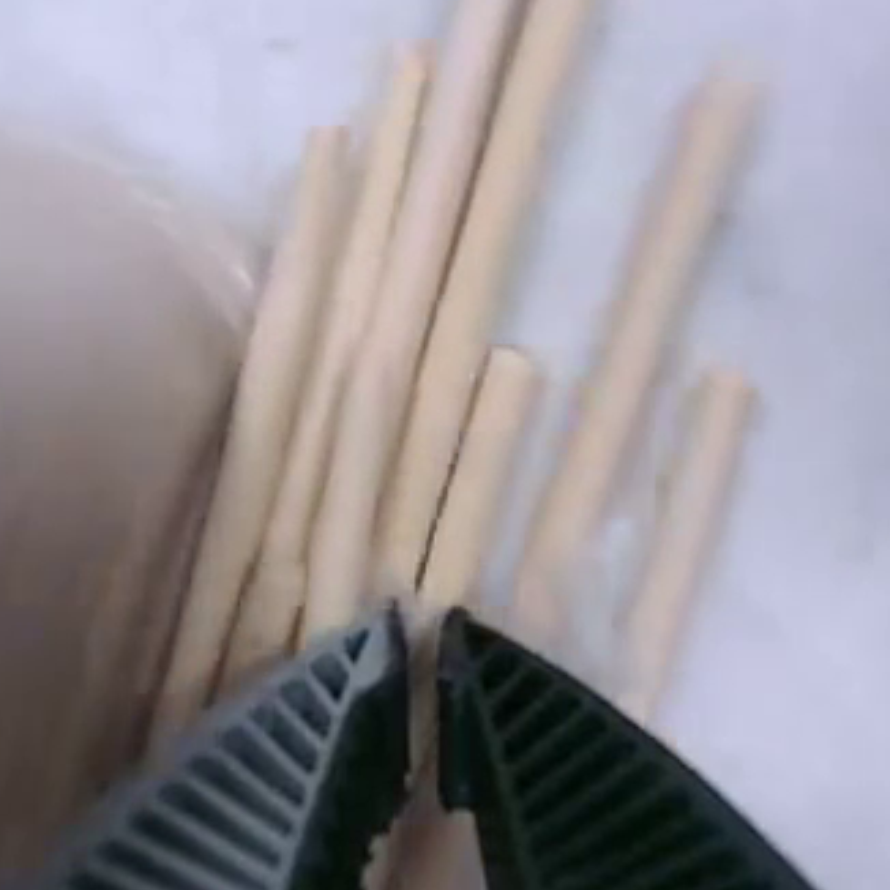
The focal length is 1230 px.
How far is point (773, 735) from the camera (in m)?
0.130
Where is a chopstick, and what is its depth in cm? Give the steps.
Pixel: (487, 446)
Endpoints: (441, 610), (521, 352)
Span in the image = √((521 − 441)² + (610 − 352)²) = 270 px
True span ≈ 2.9 cm
Distance from the camera = focal length × true span ÷ span in the image = 1230 × 2.9 ÷ 270 = 13.2 cm
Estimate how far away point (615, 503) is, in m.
0.129
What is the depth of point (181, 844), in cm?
9.4
